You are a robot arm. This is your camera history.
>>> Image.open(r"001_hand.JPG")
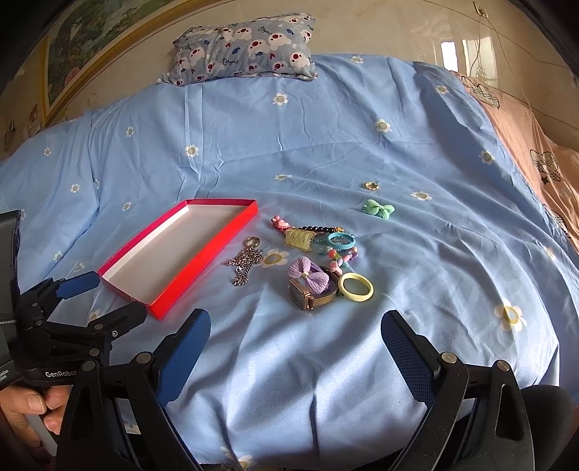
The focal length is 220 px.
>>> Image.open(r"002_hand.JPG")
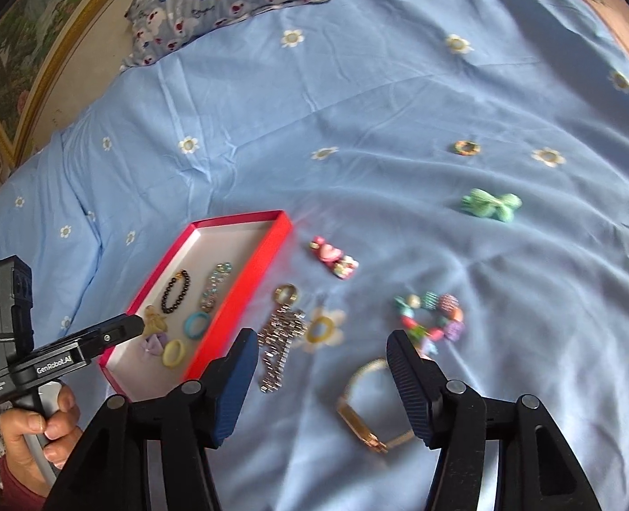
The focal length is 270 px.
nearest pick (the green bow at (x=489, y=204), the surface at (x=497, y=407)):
surface at (x=497, y=407)
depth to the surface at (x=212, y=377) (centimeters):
8.2
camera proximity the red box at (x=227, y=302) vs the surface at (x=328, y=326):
surface at (x=328, y=326)
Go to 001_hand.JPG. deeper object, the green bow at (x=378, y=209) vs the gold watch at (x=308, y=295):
green bow
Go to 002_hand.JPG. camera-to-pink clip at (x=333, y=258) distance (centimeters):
26.1
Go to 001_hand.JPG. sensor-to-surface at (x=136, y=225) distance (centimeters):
50.5
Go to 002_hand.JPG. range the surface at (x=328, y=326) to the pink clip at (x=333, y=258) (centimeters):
6.9
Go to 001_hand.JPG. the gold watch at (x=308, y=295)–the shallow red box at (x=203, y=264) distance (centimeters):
17.4
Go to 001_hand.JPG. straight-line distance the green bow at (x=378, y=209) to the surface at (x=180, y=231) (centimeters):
38.5
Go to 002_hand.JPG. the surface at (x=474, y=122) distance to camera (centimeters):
32.0
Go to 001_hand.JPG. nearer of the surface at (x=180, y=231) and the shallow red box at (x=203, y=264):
shallow red box at (x=203, y=264)
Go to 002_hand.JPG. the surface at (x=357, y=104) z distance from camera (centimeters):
42.9
